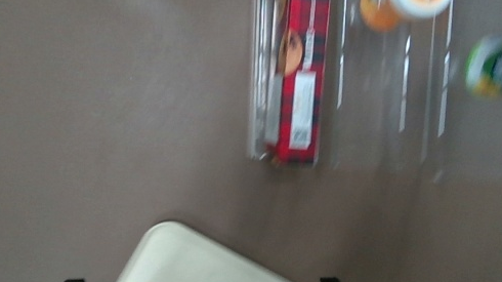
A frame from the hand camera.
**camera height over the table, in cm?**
50.6

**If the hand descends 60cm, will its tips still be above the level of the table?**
nope

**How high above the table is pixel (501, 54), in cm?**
19.6

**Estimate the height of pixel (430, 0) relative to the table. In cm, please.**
17.2

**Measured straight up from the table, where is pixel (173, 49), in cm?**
0.0

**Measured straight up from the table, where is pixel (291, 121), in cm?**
11.1

